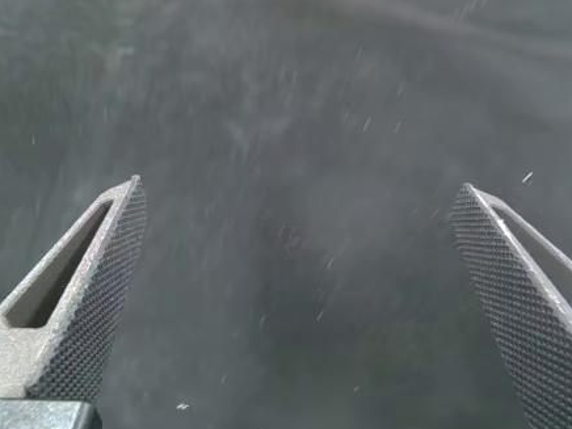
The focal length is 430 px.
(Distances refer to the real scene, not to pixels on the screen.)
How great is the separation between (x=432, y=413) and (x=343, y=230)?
3.83 inches

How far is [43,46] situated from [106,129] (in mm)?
70

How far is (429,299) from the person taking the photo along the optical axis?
0.223 m

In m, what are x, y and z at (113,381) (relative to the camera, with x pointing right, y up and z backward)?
(-0.074, -0.071, -0.179)

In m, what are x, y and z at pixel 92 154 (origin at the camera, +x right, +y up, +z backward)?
(-0.103, 0.032, -0.221)

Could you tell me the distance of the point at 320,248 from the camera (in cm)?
22.4

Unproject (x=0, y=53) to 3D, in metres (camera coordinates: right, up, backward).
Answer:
(-0.164, 0.093, -0.236)

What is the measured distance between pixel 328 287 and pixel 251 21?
0.184 metres

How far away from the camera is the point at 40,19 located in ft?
0.823

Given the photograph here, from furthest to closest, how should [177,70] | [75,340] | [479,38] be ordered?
[479,38] > [177,70] > [75,340]

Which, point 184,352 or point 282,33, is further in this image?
point 282,33

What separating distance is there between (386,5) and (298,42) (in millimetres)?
83

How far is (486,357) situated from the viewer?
0.216 m

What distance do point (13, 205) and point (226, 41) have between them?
158mm

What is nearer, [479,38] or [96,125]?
[96,125]

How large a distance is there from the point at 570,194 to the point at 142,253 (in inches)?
10.16

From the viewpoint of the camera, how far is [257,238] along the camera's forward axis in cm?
21.9

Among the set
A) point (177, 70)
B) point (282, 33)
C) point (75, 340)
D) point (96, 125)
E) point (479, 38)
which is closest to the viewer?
point (75, 340)

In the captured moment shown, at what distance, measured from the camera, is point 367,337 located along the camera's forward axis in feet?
0.684

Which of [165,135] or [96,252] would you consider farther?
[165,135]

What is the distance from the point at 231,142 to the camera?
9.46 inches

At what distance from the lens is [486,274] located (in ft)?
0.377

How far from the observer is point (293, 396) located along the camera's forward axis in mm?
191
